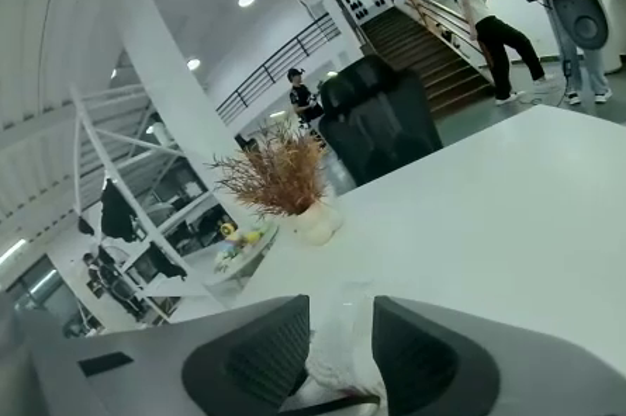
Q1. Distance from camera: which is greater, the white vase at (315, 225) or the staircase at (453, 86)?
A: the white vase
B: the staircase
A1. B: the staircase

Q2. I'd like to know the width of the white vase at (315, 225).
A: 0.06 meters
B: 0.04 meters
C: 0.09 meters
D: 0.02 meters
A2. C: 0.09 meters

